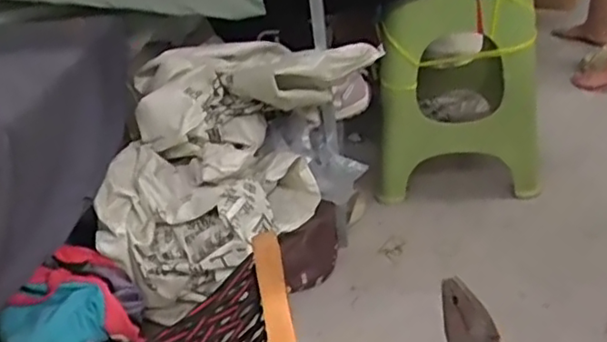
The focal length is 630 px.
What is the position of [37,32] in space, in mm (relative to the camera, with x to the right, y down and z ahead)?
(-414, -216, 980)

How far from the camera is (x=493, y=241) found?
1332mm

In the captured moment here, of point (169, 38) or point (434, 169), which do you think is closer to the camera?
point (434, 169)

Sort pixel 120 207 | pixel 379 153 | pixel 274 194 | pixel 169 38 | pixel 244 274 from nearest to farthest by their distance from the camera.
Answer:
pixel 244 274, pixel 120 207, pixel 274 194, pixel 379 153, pixel 169 38

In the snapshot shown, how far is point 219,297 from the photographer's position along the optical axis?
27.66 inches

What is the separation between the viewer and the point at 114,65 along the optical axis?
38.69 inches

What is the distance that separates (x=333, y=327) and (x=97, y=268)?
38.1 cm

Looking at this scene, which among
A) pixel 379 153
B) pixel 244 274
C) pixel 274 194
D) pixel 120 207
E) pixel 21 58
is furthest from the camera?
pixel 379 153

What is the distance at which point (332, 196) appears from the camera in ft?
3.659

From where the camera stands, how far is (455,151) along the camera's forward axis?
4.298 ft

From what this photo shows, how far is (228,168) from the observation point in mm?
966

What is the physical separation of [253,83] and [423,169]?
49.4 cm

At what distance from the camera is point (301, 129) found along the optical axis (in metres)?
1.136

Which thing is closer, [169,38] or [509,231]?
[509,231]

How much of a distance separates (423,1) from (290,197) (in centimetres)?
41.8

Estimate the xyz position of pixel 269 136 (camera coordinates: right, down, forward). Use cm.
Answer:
(-6.2, -6.2, 114.4)

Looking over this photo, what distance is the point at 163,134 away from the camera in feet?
3.303

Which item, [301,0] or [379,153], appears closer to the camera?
[301,0]

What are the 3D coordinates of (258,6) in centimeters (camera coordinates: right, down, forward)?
(-7.0, -25.5, 97.8)

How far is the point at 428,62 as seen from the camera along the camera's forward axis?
158.0 cm

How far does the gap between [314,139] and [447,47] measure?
21.44 inches

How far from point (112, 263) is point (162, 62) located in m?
0.341

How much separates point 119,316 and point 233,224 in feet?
0.689
